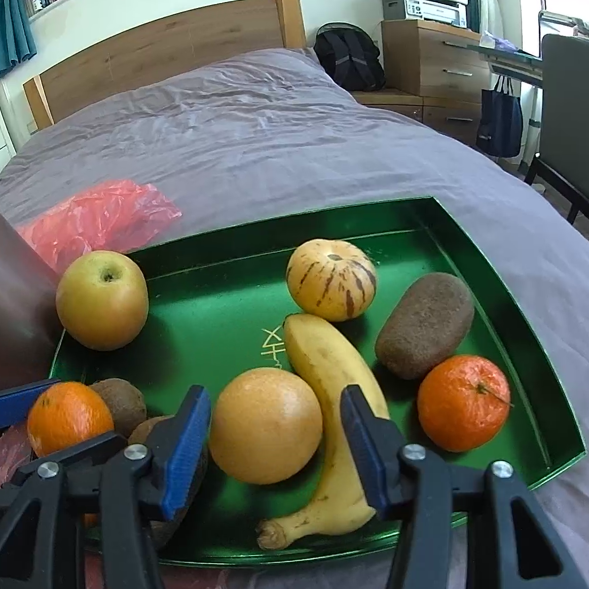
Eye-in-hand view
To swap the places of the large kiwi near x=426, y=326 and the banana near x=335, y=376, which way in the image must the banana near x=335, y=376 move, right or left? Right.
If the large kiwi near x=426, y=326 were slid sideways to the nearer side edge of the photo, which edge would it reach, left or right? Right.
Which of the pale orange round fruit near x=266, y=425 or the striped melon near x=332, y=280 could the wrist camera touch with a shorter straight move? The pale orange round fruit.
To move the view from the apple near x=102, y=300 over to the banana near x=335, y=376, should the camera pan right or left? Right.
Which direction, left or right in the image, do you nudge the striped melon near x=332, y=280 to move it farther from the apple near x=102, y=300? Right.
